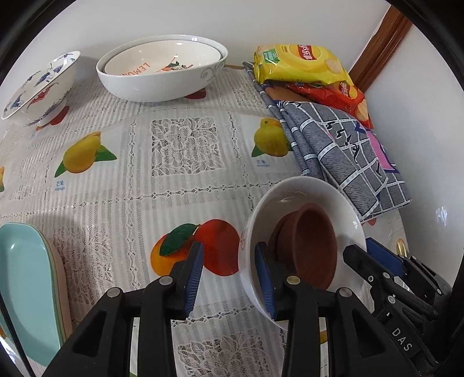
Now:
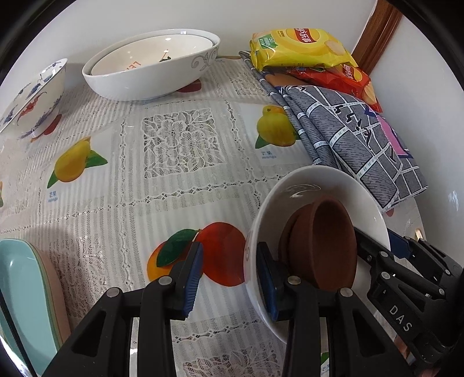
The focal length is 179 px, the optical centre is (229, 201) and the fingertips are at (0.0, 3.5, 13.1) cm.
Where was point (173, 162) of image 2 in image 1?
[178, 163]
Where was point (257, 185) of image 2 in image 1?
[251, 189]
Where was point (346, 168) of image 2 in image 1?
[331, 179]
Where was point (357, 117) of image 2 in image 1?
[347, 132]
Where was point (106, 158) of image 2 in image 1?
[115, 154]
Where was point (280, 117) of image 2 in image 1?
[275, 129]
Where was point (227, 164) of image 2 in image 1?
[226, 169]
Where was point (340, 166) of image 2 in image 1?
[326, 177]
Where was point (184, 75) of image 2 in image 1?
[193, 84]
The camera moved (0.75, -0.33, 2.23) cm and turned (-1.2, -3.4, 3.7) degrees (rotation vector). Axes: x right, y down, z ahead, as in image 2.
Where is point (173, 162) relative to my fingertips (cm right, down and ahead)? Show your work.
In image 1: (178, 163)
Lens distortion: small
With the camera's turn undone = (178, 163) rotated by (1.2, 3.4, -3.7) degrees = (187, 163)
Shift in x = 187 - 173 = 14 px
Pixels from centre = 187 - 229 = -42 px
Depth = (focal length * move right - pixels from centre * move ahead) / shift = (179 * 0.75 - (-42) * 2.23) / 14 = (134.25 - (-93.66)) / 14 = 227.91 / 14 = 16.3 cm
Right of the camera ≈ -5.3 cm
Down from the camera ≈ -3.8 cm
From the fingertips = (right, down, depth) - fingertips = (-5.3, -3.8, 16.3) - (0.0, 3.5, 13.1) = (-5.3, -7.3, 3.2) cm
Would the fingertips close on that exact spot? no
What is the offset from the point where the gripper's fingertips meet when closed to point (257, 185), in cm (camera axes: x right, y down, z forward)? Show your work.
In image 1: (251, 189)
Lens distortion: small
With the camera's turn undone = (251, 189) rotated by (1.2, 3.4, -3.7) degrees = (261, 183)
Shift in x = 261 - 257 = 4 px, too small to triangulate
Estimated depth ≈ 16.6 cm
Right of the camera ≈ 2.7 cm
Down from the camera ≈ -1.6 cm
From the fingertips = (right, down, depth) - fingertips = (2.7, -1.6, 16.6) - (0.0, 3.5, 13.1) = (2.7, -5.1, 3.5) cm
Would the fingertips close on that exact spot? no
